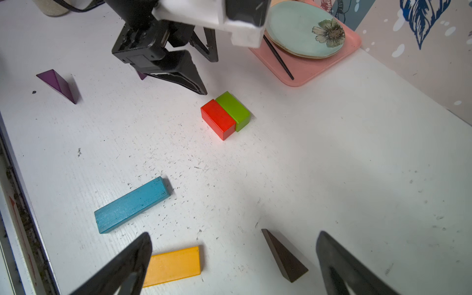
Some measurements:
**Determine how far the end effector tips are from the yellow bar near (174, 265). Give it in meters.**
About 0.155 m

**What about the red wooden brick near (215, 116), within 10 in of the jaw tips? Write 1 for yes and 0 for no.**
1

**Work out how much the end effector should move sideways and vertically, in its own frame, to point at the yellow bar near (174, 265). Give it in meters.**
0.075 m left, 0.124 m down

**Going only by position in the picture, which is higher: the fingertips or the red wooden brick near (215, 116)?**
The red wooden brick near (215, 116)

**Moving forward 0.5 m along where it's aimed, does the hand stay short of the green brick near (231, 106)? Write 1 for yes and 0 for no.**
0

